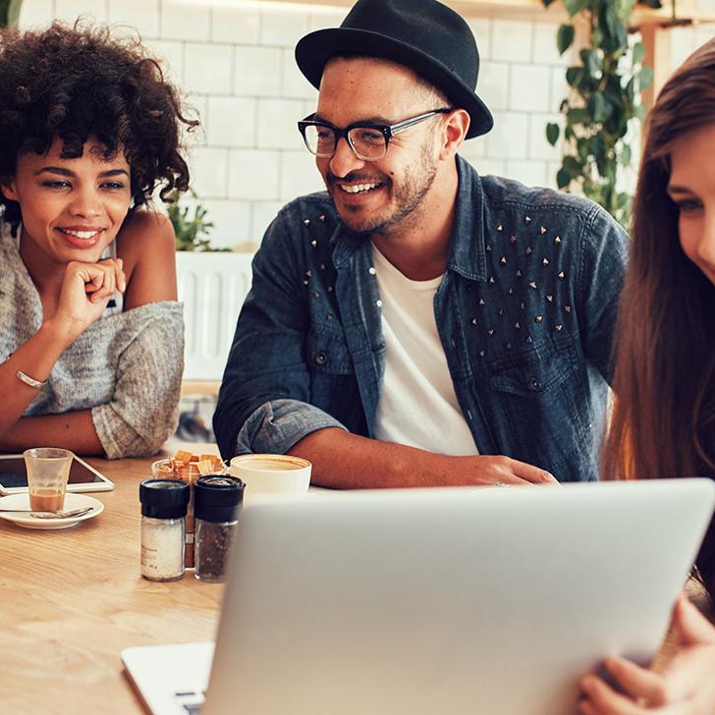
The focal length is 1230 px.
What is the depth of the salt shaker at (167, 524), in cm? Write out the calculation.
Edge pixels: (164, 479), (164, 582)
Real size ≈ 11.1 cm
Size in pixels = 582 - 479 = 103 px
Distance from the camera = focal length × real size / size in pixels = 1230 × 11.1 / 103 = 132.6 cm
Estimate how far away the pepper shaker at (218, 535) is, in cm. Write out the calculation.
Edge pixels: (219, 474), (219, 582)
Real size ≈ 11.7 cm
Size in pixels = 582 - 474 = 108 px
Distance from the camera = focal length × real size / size in pixels = 1230 × 11.7 / 108 = 133.2 cm
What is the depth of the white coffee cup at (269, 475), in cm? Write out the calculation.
Edge pixels: (229, 474), (311, 464)
Real size ≈ 9.6 cm
Size in pixels = √((311 - 229)² + (474 - 464)²) = 83 px
Distance from the camera = focal length × real size / size in pixels = 1230 × 9.6 / 83 = 142.3 cm
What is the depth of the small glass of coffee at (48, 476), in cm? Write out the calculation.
Edge pixels: (48, 447), (48, 513)
Real size ≈ 8.1 cm
Size in pixels = 513 - 447 = 66 px
Distance from the camera = focal length × real size / size in pixels = 1230 × 8.1 / 66 = 151.0 cm
